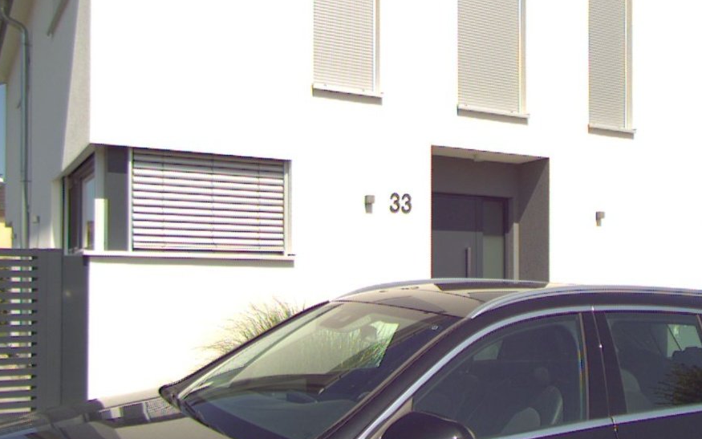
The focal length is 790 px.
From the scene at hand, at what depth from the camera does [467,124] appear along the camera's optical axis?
9.24 metres

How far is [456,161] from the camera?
9.88 meters

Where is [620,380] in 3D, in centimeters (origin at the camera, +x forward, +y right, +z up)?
(302, 106, -61)

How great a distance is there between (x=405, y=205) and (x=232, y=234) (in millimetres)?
1992

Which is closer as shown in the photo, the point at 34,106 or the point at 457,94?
the point at 457,94

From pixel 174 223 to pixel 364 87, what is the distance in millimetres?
2422

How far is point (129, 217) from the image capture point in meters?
7.61

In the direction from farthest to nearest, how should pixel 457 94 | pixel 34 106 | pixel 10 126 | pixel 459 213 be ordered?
pixel 10 126 → pixel 34 106 → pixel 459 213 → pixel 457 94

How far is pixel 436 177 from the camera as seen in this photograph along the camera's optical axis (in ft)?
31.7

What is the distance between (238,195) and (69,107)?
1.86 meters

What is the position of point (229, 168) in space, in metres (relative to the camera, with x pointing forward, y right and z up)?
(8.03, -1.19, 0.48)

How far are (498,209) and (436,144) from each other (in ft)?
5.32

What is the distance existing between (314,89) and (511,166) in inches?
124

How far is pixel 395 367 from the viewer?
3764mm

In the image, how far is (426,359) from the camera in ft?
7.99

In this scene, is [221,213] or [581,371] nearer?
[581,371]

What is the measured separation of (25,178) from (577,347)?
36.5 ft

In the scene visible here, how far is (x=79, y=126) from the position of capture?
24.6ft

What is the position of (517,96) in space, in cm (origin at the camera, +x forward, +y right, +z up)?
(974, 206, 145)

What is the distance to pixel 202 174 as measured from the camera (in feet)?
26.3

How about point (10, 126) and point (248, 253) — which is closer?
point (248, 253)

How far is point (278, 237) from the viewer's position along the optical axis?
8.19m

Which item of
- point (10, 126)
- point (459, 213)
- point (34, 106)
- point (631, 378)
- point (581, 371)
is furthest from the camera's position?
point (10, 126)
